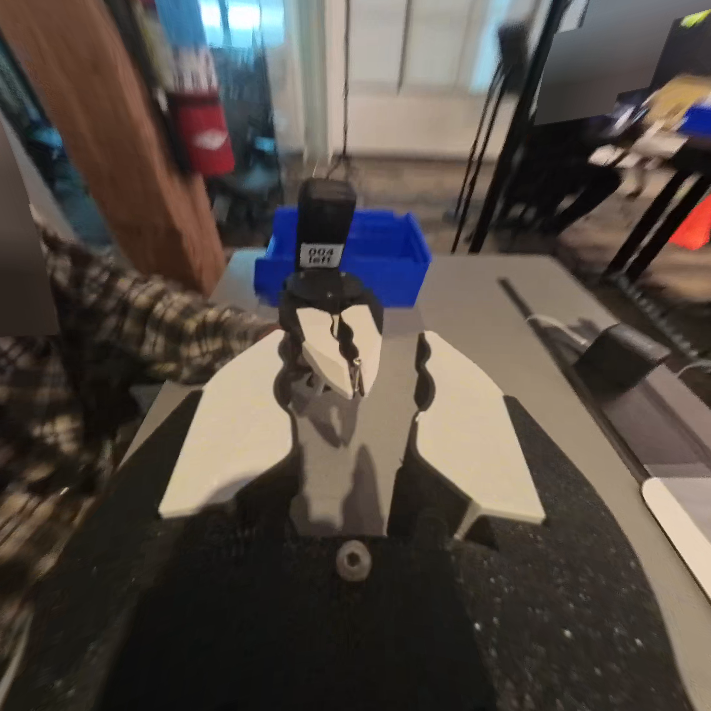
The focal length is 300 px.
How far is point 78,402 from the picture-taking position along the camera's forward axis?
37.3 cm

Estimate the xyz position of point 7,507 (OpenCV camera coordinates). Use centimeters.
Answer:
(-33.9, 14.8, 29.1)

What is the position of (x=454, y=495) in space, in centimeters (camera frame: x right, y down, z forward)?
(2.1, 3.0, 6.4)

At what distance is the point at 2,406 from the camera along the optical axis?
292 millimetres

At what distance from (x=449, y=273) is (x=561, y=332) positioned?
24.6cm

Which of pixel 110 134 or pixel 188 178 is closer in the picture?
pixel 110 134

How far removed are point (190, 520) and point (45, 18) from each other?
80.1 centimetres

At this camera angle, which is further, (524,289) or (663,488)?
(524,289)

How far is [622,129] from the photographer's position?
67.93 inches

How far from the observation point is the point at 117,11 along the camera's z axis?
18.00 inches

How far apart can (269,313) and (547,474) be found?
0.514 m

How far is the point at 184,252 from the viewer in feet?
2.325

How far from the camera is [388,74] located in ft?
12.312

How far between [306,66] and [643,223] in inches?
150.75

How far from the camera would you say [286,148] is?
12.603ft

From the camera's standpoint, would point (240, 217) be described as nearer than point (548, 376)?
No

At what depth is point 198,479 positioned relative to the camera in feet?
0.215

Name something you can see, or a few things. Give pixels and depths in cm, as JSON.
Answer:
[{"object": "screw", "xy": [358, 375], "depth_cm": 21.0}]
